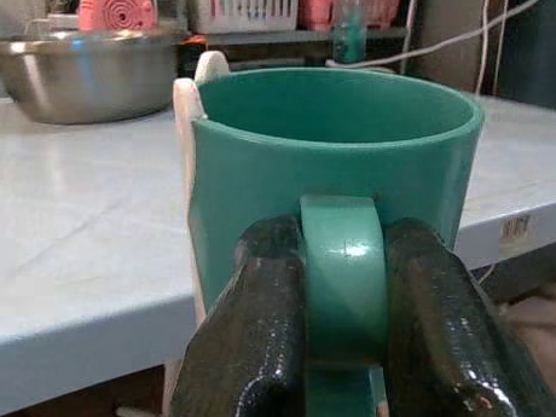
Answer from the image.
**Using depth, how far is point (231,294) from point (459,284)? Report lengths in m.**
approximately 0.032 m

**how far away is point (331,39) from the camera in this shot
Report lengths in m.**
approximately 1.011 m

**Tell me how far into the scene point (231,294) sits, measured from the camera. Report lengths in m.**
approximately 0.069 m

